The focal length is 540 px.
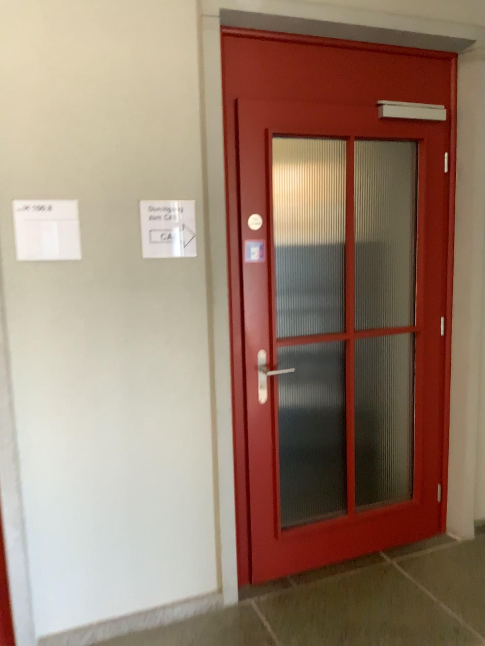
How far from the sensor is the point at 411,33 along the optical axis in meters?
2.35

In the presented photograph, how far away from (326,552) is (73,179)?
2.01 meters

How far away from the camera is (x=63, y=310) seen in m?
1.97

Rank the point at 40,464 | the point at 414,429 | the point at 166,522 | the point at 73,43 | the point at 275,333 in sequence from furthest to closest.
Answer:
the point at 414,429 → the point at 275,333 → the point at 166,522 → the point at 40,464 → the point at 73,43

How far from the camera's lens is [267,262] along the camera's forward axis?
2.29m

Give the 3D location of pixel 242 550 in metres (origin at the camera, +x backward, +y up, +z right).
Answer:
(-2.45, -1.06, 0.00)

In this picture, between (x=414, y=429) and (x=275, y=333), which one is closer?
(x=275, y=333)

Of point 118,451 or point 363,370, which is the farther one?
point 363,370

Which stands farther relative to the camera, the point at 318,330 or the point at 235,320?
the point at 318,330

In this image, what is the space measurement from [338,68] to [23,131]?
134 centimetres

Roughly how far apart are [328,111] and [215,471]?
5.31ft

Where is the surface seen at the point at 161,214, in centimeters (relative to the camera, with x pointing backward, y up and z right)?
(-206, 39, -30)

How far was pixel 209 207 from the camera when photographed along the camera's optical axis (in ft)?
6.91

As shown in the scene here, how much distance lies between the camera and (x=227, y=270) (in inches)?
87.4

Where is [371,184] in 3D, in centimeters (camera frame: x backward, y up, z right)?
(-287, 70, 69)

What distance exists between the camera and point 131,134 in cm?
199

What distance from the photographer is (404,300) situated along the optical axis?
2941mm

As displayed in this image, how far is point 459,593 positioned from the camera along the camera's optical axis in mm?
2346

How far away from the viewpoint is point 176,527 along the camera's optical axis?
88.3 inches

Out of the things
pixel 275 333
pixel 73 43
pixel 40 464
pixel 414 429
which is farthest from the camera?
pixel 414 429

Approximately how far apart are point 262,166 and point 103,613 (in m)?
1.91

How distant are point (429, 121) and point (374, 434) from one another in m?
1.64

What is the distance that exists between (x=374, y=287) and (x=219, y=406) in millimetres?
1206
